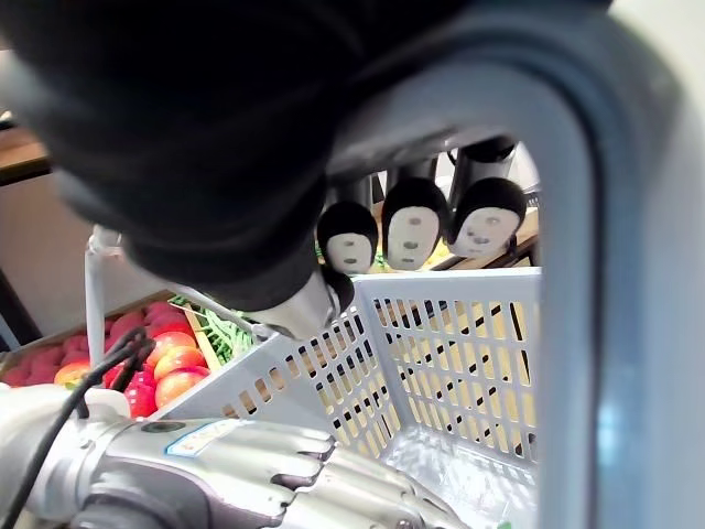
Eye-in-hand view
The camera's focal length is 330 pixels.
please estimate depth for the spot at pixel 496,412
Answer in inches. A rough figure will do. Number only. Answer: 12
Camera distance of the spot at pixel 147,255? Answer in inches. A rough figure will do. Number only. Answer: 3
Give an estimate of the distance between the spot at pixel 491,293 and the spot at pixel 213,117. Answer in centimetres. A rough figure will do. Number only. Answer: 26
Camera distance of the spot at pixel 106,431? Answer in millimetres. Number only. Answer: 175
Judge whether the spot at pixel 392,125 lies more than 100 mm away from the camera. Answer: no
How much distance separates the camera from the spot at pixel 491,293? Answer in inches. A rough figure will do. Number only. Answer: 11
